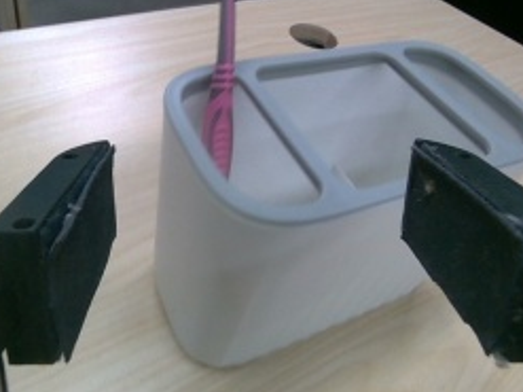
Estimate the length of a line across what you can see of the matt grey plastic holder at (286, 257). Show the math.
Real span ≈ 12.4 cm
Edges: (327, 51), (370, 309)
Span in pixels = √((370 − 327)² + (309 − 51)²) = 262 px
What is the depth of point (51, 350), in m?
0.07
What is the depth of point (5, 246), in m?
0.07
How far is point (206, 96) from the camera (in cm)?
17.6
